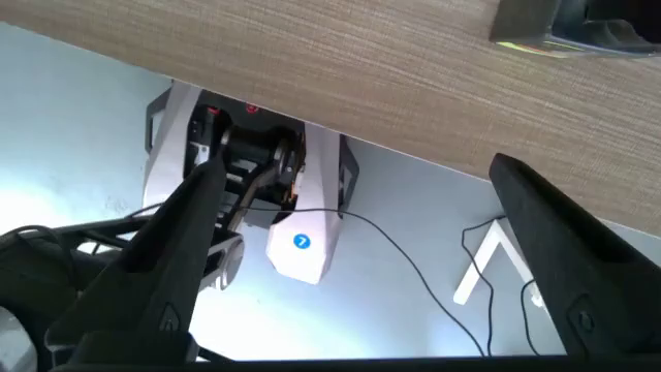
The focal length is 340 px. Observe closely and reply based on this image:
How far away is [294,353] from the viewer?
59.15 inches
